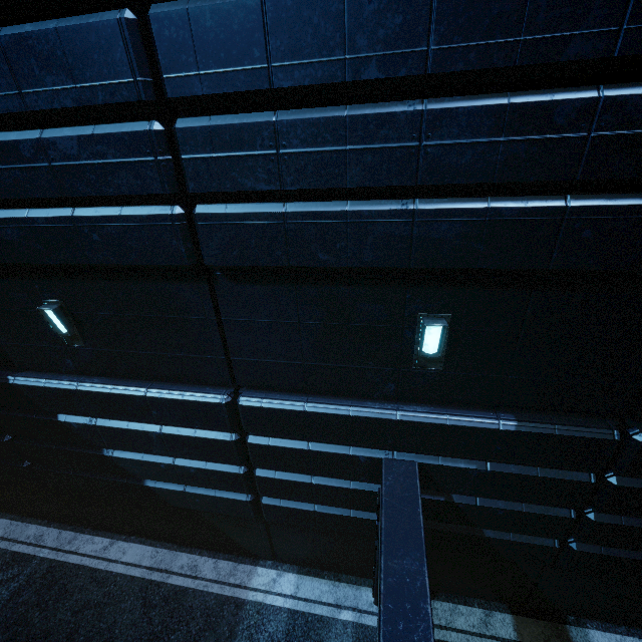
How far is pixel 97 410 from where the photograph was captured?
636cm

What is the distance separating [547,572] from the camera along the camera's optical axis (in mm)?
6648

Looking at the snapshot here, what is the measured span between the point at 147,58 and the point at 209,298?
284cm

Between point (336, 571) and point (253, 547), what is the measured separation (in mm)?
2223

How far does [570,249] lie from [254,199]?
12.0 ft

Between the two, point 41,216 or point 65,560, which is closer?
point 41,216

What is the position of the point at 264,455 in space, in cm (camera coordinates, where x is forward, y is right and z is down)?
(611, -108, 257)

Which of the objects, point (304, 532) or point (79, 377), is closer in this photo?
point (79, 377)

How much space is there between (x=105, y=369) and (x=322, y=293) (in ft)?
14.9

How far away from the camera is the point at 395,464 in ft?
17.6

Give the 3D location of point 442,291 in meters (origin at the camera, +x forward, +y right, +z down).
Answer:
(4.16, 1.58, -0.38)

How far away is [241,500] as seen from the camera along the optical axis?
6.99m

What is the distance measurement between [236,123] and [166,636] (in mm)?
10496

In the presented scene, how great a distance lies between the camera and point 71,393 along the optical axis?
6.24 metres

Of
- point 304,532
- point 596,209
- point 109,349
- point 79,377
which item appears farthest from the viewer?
point 304,532

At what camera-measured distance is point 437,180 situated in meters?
3.37

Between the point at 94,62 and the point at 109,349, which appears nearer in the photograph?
the point at 94,62

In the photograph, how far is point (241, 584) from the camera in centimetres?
818

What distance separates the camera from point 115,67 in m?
3.40

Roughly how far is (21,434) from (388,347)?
8516 millimetres

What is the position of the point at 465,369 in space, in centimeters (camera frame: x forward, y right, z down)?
(466, 210, 71)

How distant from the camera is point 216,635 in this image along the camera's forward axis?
289 inches

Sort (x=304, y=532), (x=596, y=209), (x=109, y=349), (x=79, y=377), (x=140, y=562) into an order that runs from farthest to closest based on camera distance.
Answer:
1. (x=140, y=562)
2. (x=304, y=532)
3. (x=79, y=377)
4. (x=109, y=349)
5. (x=596, y=209)
